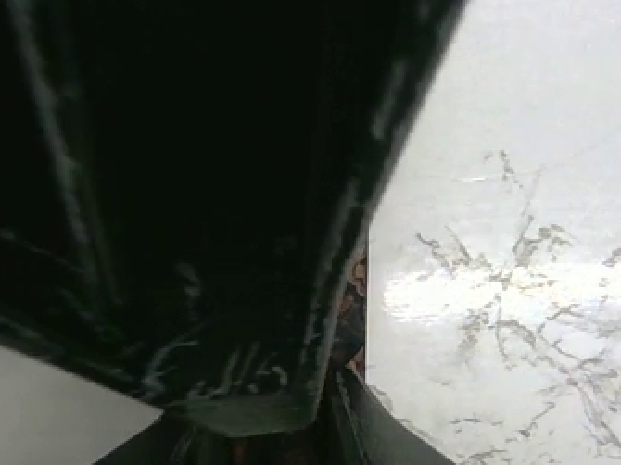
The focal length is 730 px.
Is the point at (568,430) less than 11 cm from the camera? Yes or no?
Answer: no
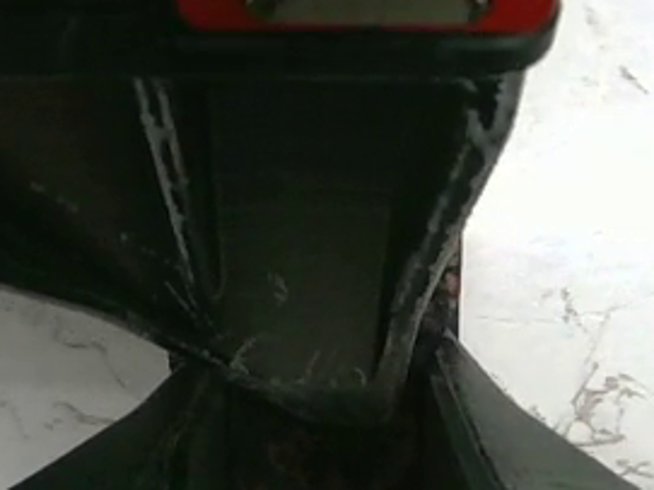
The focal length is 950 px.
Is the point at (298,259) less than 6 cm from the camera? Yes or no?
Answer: no
